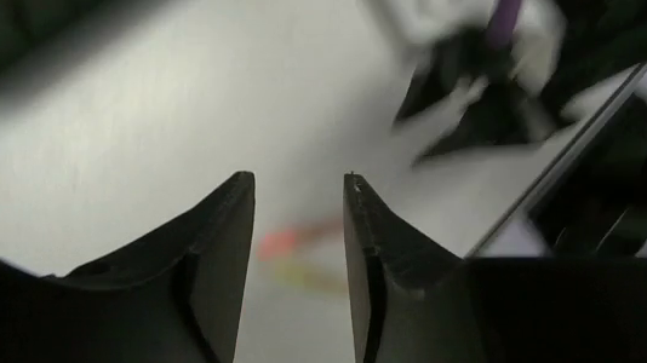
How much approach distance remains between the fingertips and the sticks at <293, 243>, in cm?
about 8.7 cm
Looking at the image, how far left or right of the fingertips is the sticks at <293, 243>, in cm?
left 1.2 cm
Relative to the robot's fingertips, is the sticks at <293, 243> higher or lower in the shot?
lower
